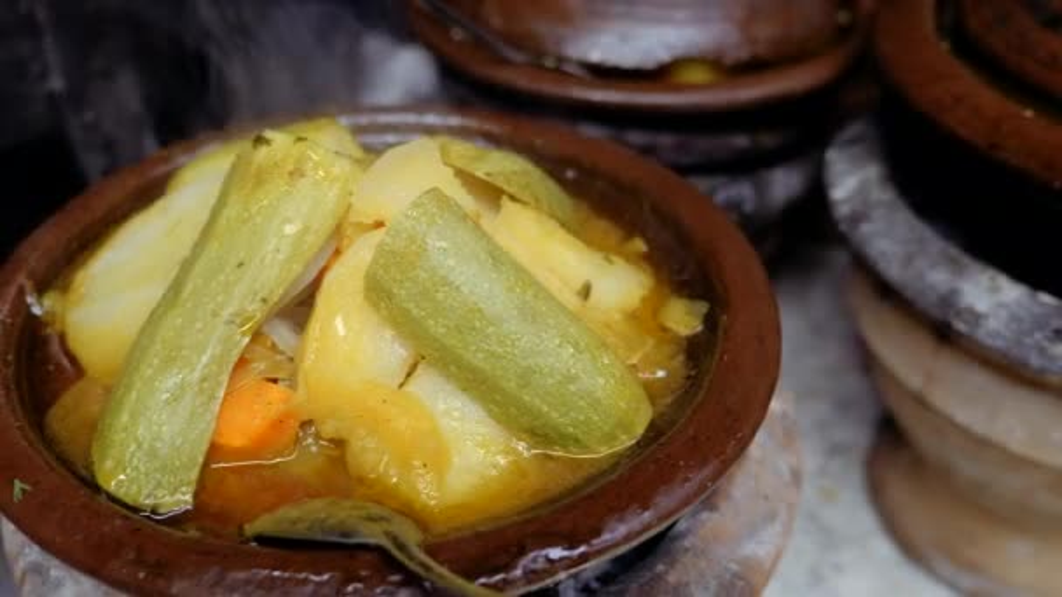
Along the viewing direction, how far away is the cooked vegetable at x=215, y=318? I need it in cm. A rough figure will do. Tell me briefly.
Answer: It's 50 centimetres away.
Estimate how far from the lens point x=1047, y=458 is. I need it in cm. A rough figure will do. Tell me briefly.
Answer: 64 centimetres.
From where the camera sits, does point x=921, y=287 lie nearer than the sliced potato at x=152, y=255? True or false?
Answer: False
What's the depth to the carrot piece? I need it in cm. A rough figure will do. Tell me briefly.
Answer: The camera is 50 centimetres from the carrot piece.
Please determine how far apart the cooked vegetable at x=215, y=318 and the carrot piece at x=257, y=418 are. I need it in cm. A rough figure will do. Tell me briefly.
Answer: Around 3 centimetres, point to point.
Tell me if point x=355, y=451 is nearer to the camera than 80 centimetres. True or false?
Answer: True
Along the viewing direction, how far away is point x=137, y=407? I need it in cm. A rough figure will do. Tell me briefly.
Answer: Estimated at 49 centimetres.
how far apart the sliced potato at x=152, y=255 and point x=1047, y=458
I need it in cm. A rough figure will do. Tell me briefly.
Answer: Straight line: 32 centimetres.
